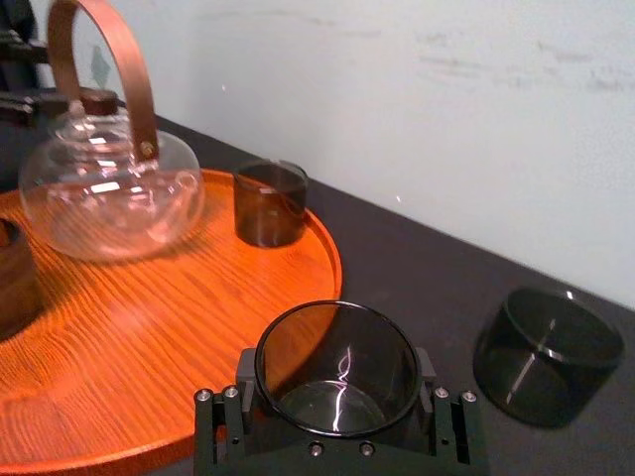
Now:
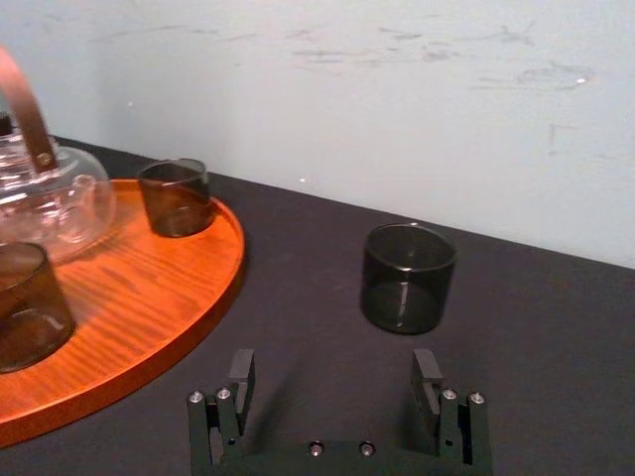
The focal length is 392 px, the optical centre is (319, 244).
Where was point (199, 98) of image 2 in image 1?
[300, 93]
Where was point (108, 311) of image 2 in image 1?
[191, 330]
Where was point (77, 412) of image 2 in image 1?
[157, 465]
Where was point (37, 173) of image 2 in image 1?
[135, 162]
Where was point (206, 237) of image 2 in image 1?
[296, 253]
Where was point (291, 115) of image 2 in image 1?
[402, 127]
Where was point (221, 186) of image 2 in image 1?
[310, 192]
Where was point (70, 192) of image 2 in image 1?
[170, 190]
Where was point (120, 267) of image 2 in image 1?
[204, 275]
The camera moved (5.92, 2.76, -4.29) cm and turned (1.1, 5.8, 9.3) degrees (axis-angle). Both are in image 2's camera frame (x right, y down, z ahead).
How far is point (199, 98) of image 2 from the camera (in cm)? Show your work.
In image 1: (300, 93)
Lens distortion: small
Corrected for the turn = (300, 93) rotated by (-1.1, -5.8, -9.3) degrees = (237, 108)
Shift in x = 237 − 199 = 38 px
Pixels from centre = 237 − 319 = -82 px
Depth = (focal length × move right − pixels from centre × move ahead) ÷ shift = (392 × 5.92 − (-82) × (-4.29)) ÷ 38 = (2320.64 − 351.78) ÷ 38 = 1968.86 ÷ 38 = 51.8 cm
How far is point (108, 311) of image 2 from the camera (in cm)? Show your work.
In image 1: (191, 330)
Lens distortion: small
Corrected for the turn = (191, 330) rotated by (-1.1, -5.8, -9.3) degrees = (162, 365)
Shift in x = 162 − 108 = 54 px
Pixels from centre = 162 − 319 = -157 px
Depth = (focal length × move right − pixels from centre × move ahead) ÷ shift = (392 × 5.92 − (-157) × (-4.29)) ÷ 54 = (2320.64 − 673.53) ÷ 54 = 1647.11 ÷ 54 = 30.5 cm
